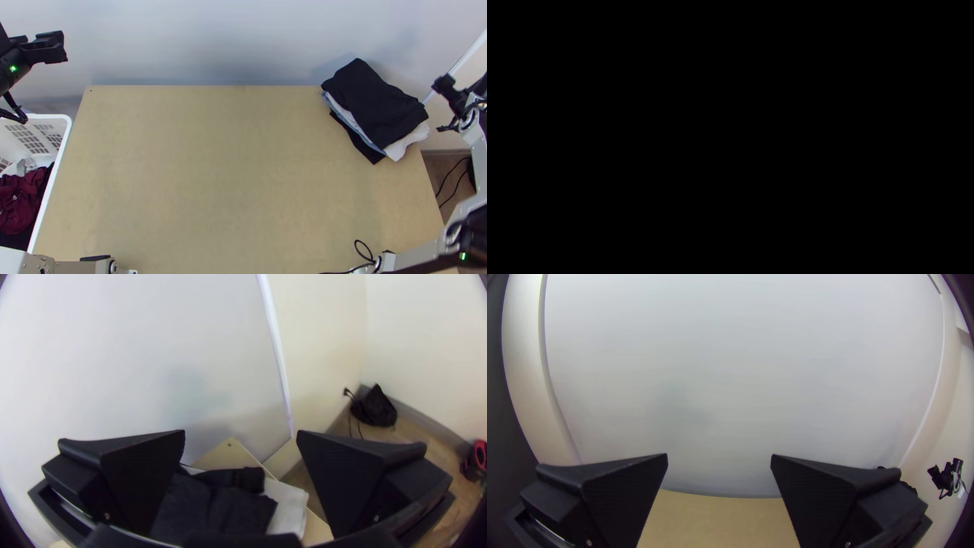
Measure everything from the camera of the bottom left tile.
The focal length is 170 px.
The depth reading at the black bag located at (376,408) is 110.7 centimetres.
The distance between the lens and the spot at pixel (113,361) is 28.3 centimetres.
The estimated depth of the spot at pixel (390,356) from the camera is 98.5 centimetres.
